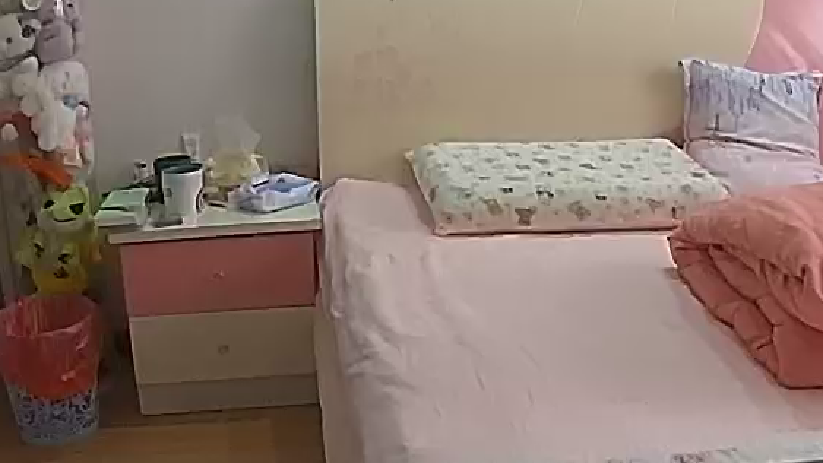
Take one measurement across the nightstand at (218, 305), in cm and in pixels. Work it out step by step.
Physical size ≈ 45.4 cm
Endpoints: (211, 209), (226, 407)
Apparent size = √((226 - 211)² + (407 - 209)²) = 199 px
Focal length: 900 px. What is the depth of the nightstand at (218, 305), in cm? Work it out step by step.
Depth = focal length · physical size / apparent size = 900 · 45.4 / 199 = 205.3 cm
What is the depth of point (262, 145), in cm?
217.0
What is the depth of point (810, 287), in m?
1.11
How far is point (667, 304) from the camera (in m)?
1.48
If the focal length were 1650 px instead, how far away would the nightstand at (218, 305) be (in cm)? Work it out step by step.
Depth = focal length · physical size / apparent size = 1650 · 45.4 / 199 = 376.4 cm
